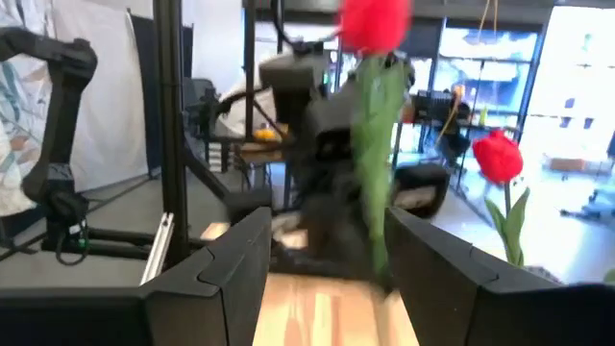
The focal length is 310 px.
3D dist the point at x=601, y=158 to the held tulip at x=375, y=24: 18.2 ft
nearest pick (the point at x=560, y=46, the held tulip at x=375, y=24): the held tulip at x=375, y=24
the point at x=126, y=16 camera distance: 10.4 ft
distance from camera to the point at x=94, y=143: 9.8 ft
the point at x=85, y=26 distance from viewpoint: 9.1 ft
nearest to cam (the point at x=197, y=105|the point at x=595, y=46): the point at x=197, y=105
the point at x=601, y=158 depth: 13.5 ft
